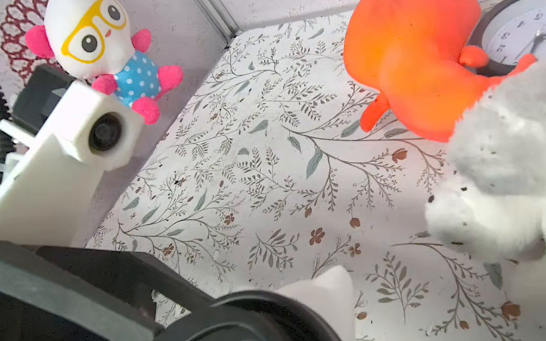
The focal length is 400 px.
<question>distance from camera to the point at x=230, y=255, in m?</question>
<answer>0.428 metres</answer>
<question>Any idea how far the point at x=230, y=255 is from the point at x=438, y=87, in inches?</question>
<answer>10.1 inches</answer>
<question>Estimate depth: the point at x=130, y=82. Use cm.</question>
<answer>66.9 centimetres</answer>
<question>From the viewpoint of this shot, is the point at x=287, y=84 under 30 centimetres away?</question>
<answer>no</answer>
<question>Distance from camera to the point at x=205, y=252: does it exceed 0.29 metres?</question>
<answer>yes</answer>
